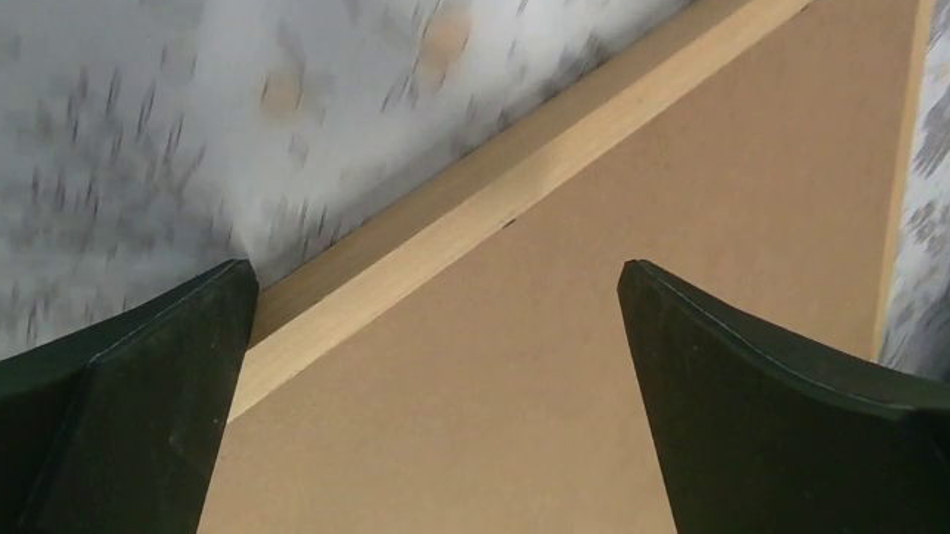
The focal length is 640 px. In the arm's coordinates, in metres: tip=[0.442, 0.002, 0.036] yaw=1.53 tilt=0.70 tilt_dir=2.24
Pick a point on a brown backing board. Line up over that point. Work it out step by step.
Brown backing board: at (460, 424)
Spot straight below the gripper: (413, 244)
Gap right in the picture: about 0.019 m
Gap up in the picture: about -0.075 m
Picture right, in the arm's axes = (cos(yaw), sin(yaw)) = (cos(1.53), sin(1.53)) = (0.041, 0.999)
Picture up, in the arm's axes = (-sin(yaw), cos(yaw)) = (-0.999, 0.041)
Move = gap right * picture right + gap up * picture up = 0.019 * (0.041, 0.999) + (-0.075) * (-0.999, 0.041) = (0.076, 0.016) m
Target = tip + move = (0.442, 0.002) + (0.076, 0.016) = (0.518, 0.018) m
Length of the move = sqrt(0.076^2 + 0.016^2) = 0.078 m
Lined up already (within 0.02 m)? 0.078 >= 0.02, so no
